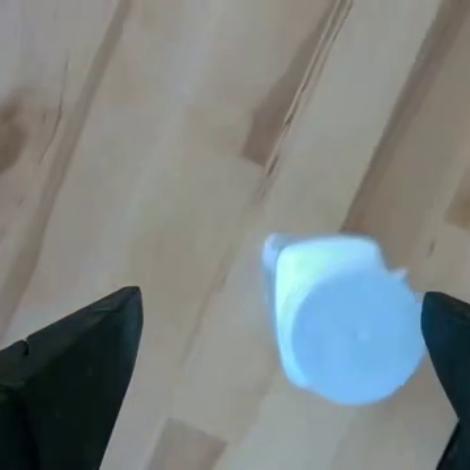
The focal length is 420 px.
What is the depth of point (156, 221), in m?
0.20
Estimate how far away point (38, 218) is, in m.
0.19
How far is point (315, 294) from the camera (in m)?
0.12
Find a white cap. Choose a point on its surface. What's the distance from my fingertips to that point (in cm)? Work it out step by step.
Where the fingertips would meet: pixel (290, 312), depth ≈ 11.0 cm
White cap: pixel (354, 332), depth ≈ 12.0 cm
Ahead = object depth − fingertip depth = 12.0 − 11.0 = 1.0 cm
Right of the fingertips ≈ 1.9 cm
Down from the fingertips ≈ 0.7 cm
Total distance = √(ahead² + right² + down²) = √(1.0² + 1.9² + 0.7²) = 2.3 cm
